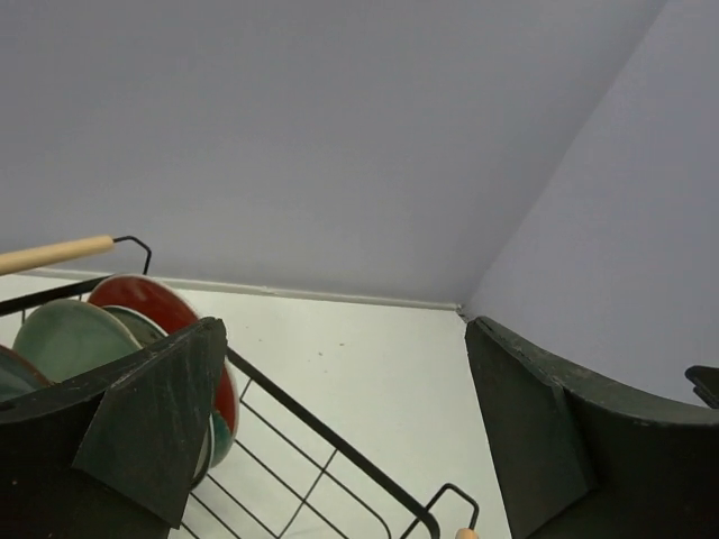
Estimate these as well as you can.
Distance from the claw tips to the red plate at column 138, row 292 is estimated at 32 cm.
